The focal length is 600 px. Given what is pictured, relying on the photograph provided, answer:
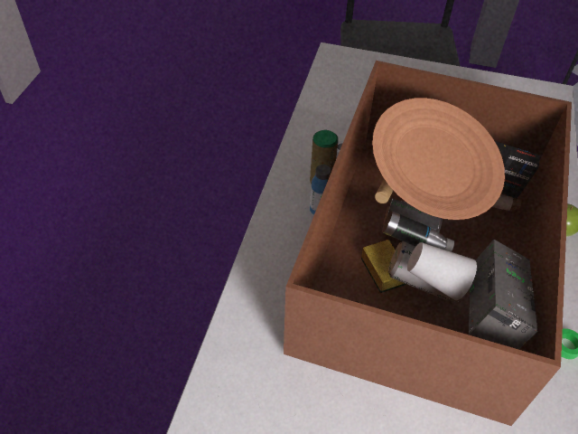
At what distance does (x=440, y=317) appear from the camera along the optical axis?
3.668ft

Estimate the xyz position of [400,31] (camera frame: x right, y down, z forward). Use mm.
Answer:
(437, -727, 2341)

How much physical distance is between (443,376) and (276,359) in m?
0.291

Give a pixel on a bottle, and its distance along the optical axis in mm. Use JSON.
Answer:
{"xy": [414, 232], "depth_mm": 1054}

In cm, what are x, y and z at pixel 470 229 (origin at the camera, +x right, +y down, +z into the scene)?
(38.3, 2.6, 125.6)

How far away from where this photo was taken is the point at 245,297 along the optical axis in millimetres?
1139

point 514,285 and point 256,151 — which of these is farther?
point 256,151

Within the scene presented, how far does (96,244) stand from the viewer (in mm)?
2216

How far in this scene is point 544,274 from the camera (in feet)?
3.317

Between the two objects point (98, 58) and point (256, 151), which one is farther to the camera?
point (98, 58)

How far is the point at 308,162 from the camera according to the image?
4.512 ft

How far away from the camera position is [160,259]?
7.148 feet

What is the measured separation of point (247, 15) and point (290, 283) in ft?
8.540

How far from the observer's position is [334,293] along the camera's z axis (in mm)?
1147

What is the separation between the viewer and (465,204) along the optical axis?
1102 millimetres

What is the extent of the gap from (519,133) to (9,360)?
5.435 ft

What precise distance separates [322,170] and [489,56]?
2075mm

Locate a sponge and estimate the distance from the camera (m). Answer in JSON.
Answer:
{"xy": [379, 265], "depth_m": 1.144}

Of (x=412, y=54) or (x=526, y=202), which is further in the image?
(x=412, y=54)
